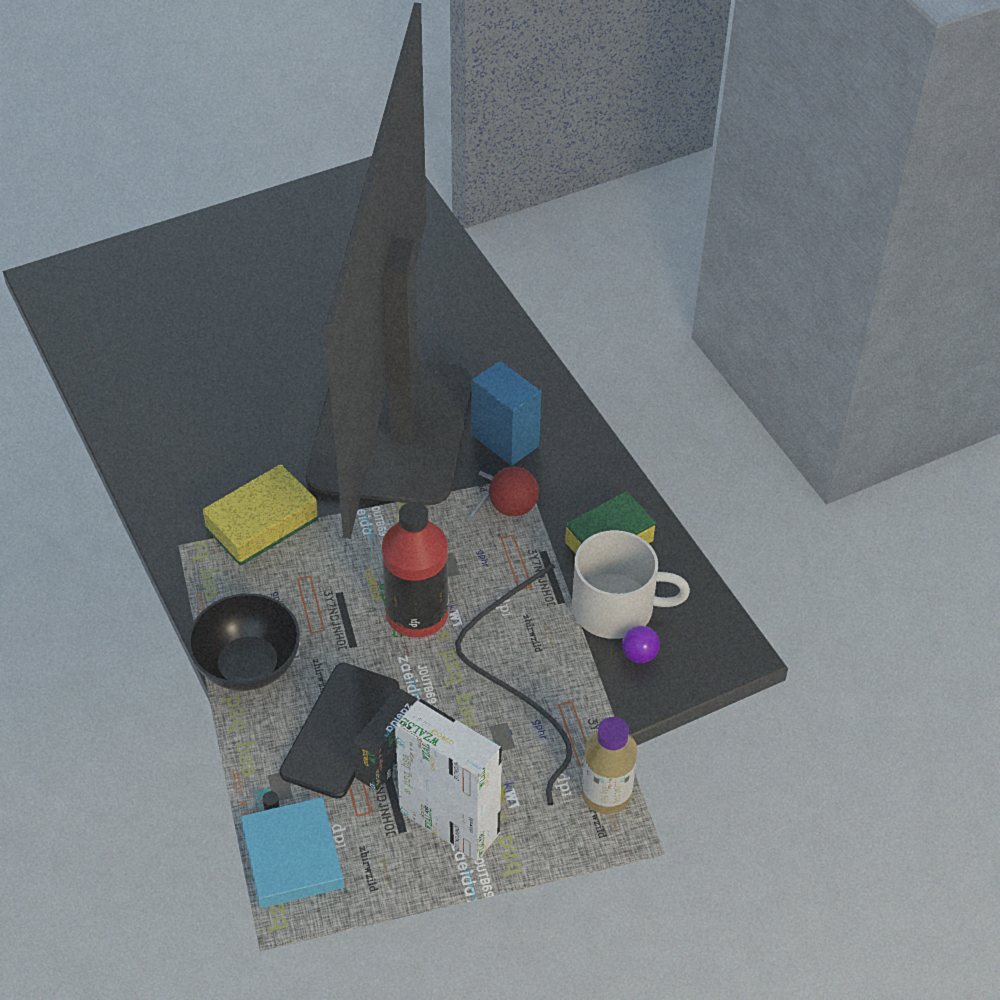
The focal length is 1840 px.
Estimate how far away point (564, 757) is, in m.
1.89
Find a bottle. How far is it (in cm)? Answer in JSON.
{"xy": [609, 767], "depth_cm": 178.1}
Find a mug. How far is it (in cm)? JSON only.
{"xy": [618, 584], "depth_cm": 202.6}
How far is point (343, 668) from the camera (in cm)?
194.4
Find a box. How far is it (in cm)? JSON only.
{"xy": [506, 412], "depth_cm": 208.4}
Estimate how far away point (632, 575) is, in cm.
202.6
